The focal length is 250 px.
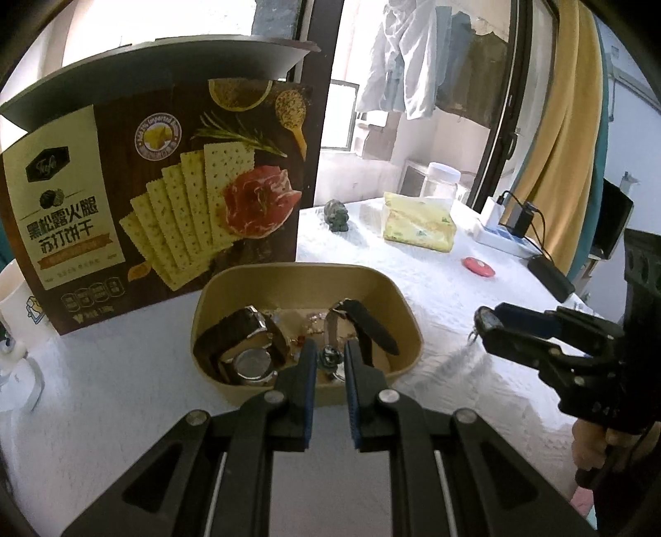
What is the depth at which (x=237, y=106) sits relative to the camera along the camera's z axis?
0.163m

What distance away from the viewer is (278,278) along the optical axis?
0.227 meters

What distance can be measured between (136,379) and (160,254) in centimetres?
12.0

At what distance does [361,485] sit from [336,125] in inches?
91.83

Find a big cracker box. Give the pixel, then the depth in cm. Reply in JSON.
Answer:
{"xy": [157, 198], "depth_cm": 17.2}

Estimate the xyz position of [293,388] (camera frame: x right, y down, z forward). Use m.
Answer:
(-0.013, 0.039, 0.089)

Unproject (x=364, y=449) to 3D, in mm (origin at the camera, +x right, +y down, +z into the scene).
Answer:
(12, 53, 68)

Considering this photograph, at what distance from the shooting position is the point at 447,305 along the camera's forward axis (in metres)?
0.292

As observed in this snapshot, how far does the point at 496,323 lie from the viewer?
13.8cm

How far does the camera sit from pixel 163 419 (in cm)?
14.7

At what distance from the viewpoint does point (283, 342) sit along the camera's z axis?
0.188 m

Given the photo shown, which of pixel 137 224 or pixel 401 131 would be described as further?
pixel 401 131

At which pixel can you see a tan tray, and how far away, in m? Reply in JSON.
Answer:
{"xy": [397, 298], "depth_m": 0.216}

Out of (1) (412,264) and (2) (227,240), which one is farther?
(1) (412,264)

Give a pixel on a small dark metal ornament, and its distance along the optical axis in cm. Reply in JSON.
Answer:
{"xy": [329, 356], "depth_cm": 12.4}

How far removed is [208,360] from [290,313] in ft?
0.363

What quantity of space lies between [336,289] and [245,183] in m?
0.134

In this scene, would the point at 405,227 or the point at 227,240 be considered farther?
the point at 405,227

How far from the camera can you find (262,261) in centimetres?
28.8

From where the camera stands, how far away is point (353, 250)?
0.355m
